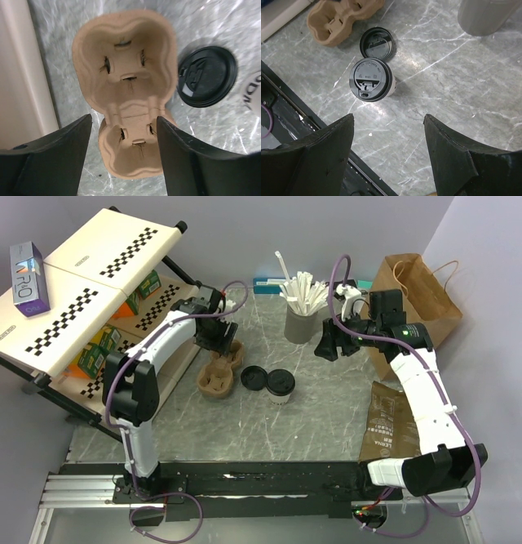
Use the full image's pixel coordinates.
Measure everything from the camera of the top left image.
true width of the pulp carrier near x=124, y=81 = 3.9 in
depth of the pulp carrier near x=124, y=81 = 8.2 in
